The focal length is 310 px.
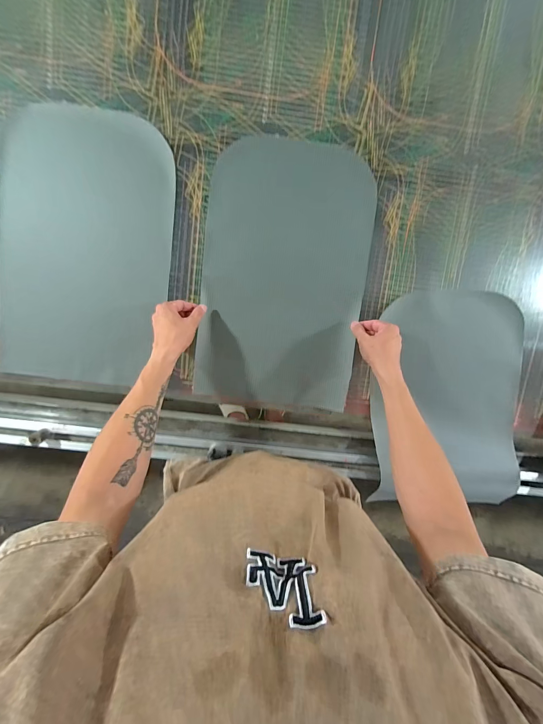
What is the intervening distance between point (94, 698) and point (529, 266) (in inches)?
34.68

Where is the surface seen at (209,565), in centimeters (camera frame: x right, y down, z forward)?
(-5.4, 17.9, 27.0)

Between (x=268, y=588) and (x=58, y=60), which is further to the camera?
(x=58, y=60)

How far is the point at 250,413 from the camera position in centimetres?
142.2

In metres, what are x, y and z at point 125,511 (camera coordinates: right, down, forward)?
(-0.186, 0.190, 0.391)

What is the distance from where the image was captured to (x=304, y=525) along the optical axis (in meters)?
0.344

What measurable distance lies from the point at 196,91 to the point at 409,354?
0.657 meters

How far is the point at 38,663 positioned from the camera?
0.174m

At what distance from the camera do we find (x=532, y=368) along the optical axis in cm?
67.3

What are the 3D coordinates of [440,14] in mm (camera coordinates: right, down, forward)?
(309, -635, 562)

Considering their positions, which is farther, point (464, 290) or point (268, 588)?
point (464, 290)

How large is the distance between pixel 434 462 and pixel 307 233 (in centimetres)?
46.5

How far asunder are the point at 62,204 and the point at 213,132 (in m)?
0.307

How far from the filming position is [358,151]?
0.590 metres

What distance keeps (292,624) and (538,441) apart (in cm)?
74.4

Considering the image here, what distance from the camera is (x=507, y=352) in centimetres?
66.5

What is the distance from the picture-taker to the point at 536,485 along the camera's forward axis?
677mm

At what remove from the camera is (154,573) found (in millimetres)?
266

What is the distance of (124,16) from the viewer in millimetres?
539

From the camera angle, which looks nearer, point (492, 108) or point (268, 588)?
point (268, 588)

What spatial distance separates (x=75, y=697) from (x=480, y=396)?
0.779m
